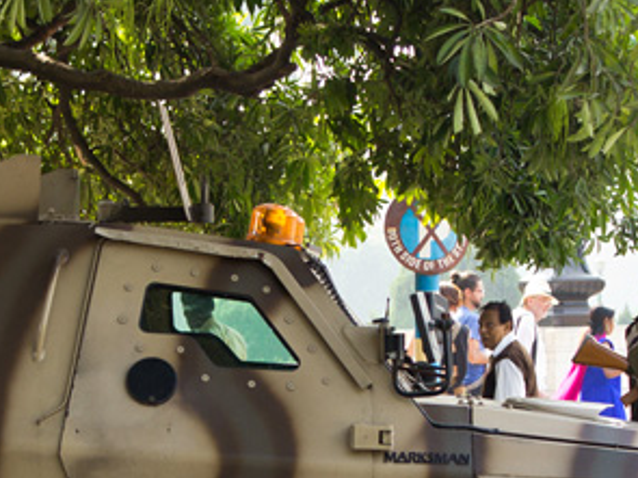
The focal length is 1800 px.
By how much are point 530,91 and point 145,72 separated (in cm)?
415

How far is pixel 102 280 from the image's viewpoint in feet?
19.9

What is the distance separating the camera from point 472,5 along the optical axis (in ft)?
32.2

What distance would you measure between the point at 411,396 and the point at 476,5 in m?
3.72

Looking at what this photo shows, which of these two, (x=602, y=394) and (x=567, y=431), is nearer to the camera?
(x=567, y=431)

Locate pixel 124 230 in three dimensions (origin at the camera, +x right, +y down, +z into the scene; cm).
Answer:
(-66, -3, 609)

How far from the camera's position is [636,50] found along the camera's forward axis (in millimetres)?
9237

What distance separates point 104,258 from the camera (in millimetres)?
6092

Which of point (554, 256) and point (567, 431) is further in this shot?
point (554, 256)

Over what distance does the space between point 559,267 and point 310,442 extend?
216 inches

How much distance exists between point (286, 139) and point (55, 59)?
1873 millimetres

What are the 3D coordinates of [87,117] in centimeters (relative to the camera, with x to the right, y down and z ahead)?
(-178, -94, 1384)

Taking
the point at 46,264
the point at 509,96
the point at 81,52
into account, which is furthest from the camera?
the point at 81,52

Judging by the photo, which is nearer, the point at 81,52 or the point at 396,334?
the point at 396,334

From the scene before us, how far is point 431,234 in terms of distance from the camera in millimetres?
13918

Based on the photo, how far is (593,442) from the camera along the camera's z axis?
6.20 m

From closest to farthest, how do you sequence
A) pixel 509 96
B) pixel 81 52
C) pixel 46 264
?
pixel 46 264, pixel 509 96, pixel 81 52

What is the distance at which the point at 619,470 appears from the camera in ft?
20.2

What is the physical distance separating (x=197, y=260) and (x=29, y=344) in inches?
25.5

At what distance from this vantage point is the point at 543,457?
6.12m

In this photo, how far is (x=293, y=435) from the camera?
6.04 meters

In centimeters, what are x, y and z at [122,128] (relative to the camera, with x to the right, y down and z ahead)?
(-150, -85, 1375)

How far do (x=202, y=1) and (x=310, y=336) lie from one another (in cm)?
596
